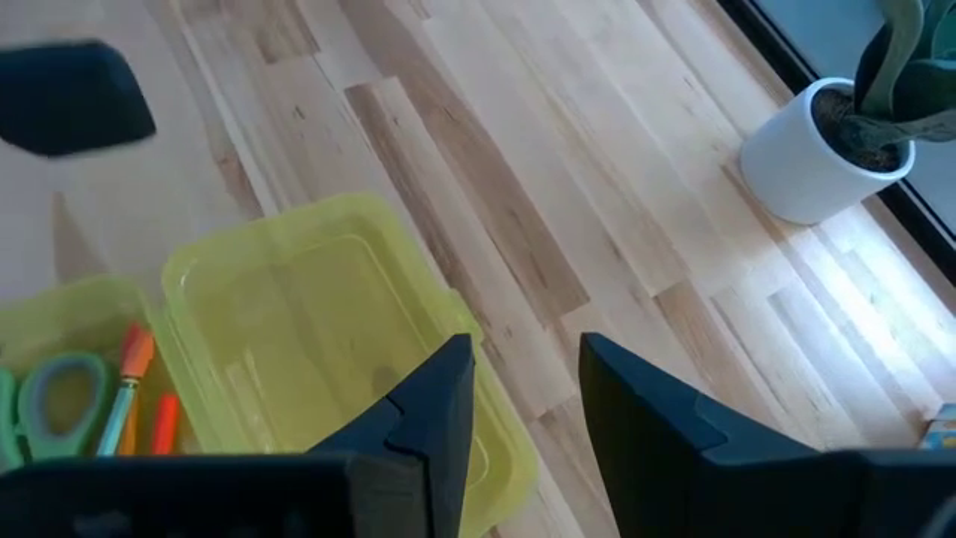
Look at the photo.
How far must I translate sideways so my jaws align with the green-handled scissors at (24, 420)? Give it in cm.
25 left
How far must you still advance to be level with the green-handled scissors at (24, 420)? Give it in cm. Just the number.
11
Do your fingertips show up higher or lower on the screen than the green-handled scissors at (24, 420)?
higher
